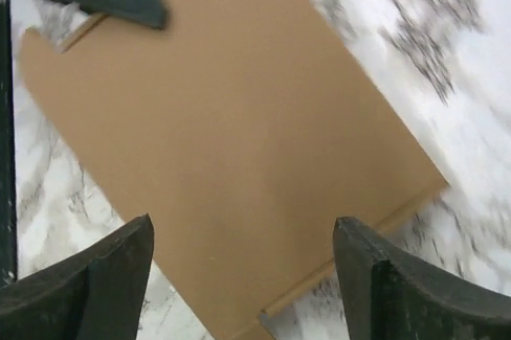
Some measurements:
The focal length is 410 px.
<question>I need the distance from the fingertips to the box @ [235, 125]. Measure in meters.</question>
<answer>The fingertips are 0.096 m from the box.</answer>
